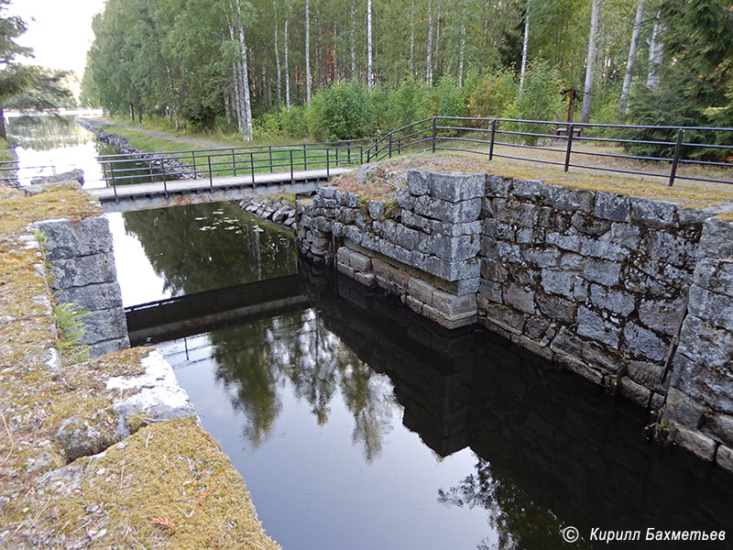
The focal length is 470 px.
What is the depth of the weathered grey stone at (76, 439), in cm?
196.8
